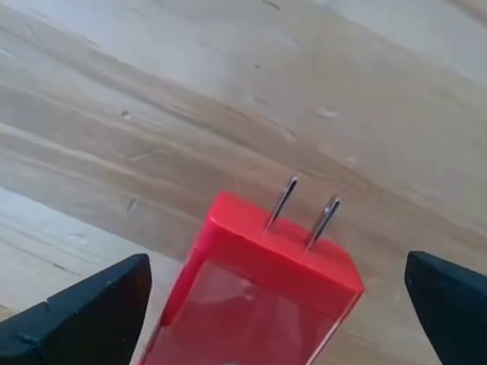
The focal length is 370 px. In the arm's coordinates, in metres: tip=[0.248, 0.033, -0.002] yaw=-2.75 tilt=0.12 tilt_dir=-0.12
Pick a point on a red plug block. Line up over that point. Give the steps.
Red plug block: pixel (268, 292)
Going straight down, the gripper lands at: (286, 265)
Gap right in the picture ≈ -0.005 m
Gap up in the picture ≈ -0.001 m
Picture right, in the arm's axes = (cos(yaw), sin(yaw)) = (cos(-2.75), sin(-2.75)) = (-0.924, -0.382)
Picture up, in the arm's axes = (-sin(yaw), cos(yaw)) = (0.382, -0.924)
Move = gap right × picture right + gap up × picture up = -0.005 × (-0.924, -0.382) + (-0.001) × (0.382, -0.924) = (0.004, 0.003) m
Goal = tip + move = (0.248, 0.033) + (0.004, 0.003) = (0.252, 0.036) m
Distance to move = √(0.004² + 0.003²) = 0.005 m
Lined up before the move (within 0.02 m)? 0.005 < 0.02, so yes
